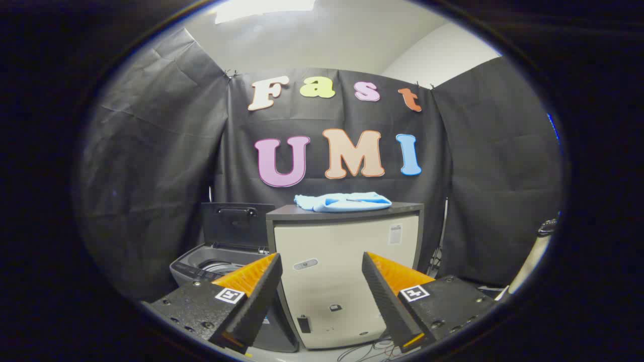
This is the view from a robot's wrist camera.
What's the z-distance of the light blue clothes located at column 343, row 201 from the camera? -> I'd say 14.1 inches.
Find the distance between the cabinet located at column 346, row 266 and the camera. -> I'd estimate 13.4 inches.
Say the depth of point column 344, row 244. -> It's 13.4 inches away.
